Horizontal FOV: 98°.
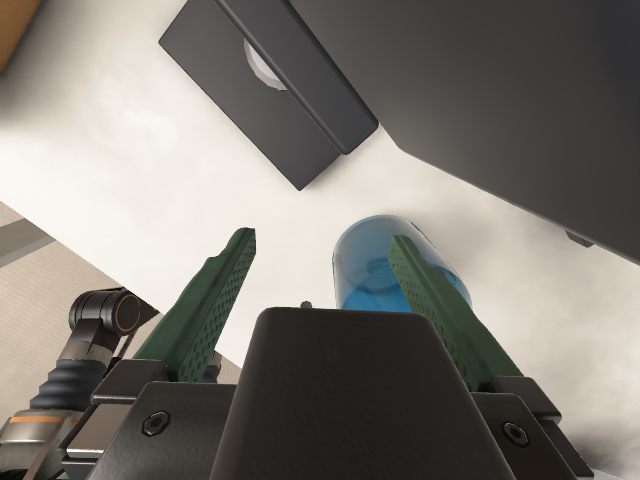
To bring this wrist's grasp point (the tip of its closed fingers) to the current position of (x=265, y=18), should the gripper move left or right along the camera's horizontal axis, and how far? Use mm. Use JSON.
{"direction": "left", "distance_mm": 27}

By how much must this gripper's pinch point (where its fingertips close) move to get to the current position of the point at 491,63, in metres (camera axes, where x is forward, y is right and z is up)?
(-0.146, 0.012, 0.017)

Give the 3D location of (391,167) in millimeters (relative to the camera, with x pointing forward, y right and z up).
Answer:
(258, 66, 67)

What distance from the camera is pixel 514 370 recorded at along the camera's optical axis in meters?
0.08

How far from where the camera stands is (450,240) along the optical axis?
29.0cm

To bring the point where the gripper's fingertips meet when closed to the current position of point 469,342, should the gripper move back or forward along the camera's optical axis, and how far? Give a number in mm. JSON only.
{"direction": "back", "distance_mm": 81}

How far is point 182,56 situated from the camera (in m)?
0.21

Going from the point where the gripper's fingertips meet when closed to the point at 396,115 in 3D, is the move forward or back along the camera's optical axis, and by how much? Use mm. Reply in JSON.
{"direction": "back", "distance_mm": 104}

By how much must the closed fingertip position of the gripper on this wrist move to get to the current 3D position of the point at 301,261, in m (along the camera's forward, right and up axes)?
(0.131, -0.022, -0.021)

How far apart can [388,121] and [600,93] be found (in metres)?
0.07

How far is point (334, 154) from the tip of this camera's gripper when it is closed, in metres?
0.10

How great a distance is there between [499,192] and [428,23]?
0.087ft

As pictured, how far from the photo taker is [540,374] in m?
0.37

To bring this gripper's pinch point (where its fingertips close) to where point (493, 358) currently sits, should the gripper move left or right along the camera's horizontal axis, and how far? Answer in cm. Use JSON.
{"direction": "right", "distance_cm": 4.9}

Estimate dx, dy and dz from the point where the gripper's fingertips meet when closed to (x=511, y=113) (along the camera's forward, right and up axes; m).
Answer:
(-0.143, 0.015, 0.014)

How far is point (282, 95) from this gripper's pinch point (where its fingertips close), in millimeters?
128

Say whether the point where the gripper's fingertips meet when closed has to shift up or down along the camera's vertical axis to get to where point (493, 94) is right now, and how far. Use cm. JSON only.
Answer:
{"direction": "up", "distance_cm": 1.6}

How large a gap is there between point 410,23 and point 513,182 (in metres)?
0.02

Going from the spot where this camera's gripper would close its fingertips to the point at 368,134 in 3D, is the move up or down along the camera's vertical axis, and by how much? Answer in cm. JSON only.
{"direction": "up", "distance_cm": 5.9}

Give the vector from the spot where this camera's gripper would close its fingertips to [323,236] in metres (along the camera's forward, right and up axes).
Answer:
(0.118, 0.002, 0.006)
